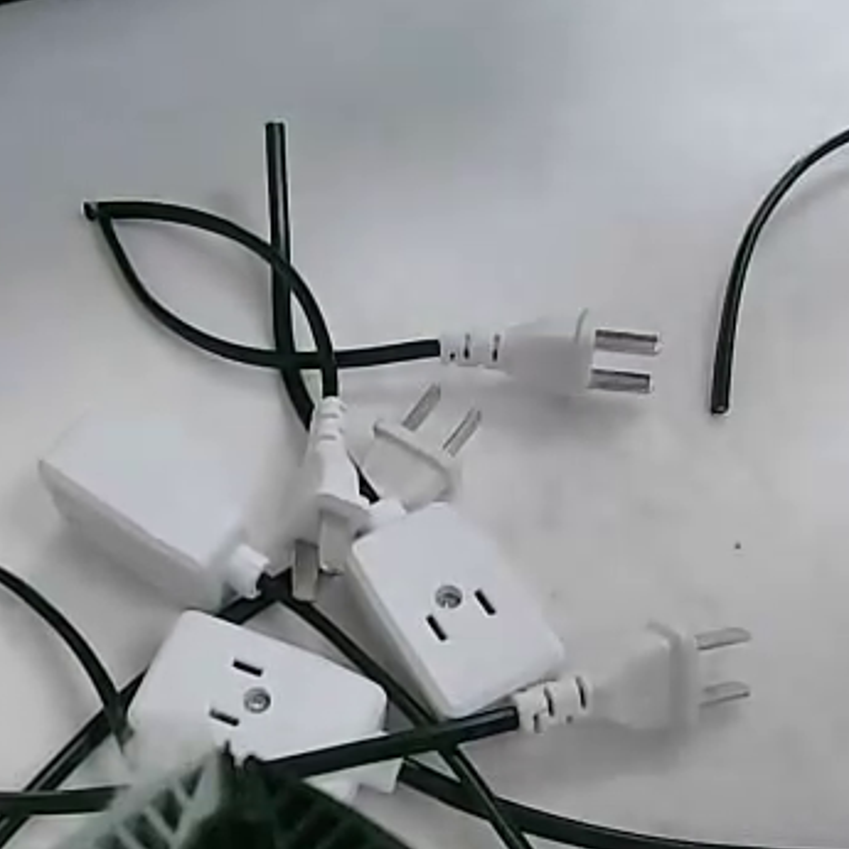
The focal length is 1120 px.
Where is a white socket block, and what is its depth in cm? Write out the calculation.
Position in the image: (439, 589)
Endpoints: (392, 522), (511, 693)
Size in pixels = √((511 - 392)² + (693 - 522)²) = 208 px
True size ≈ 4.0 cm
Distance from the camera = focal length × true size / size in pixels = 1120 × 4.0 / 208 = 21.5 cm
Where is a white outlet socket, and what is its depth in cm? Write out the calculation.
Position in the image: (232, 687)
Endpoints: (142, 681), (386, 694)
Size in pixels = √((386 - 142)² + (694 - 681)²) = 244 px
True size ≈ 4.7 cm
Distance from the camera = focal length × true size / size in pixels = 1120 × 4.7 / 244 = 21.6 cm
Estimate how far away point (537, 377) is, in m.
0.253
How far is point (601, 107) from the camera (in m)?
0.284
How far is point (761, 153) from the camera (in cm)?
27.5
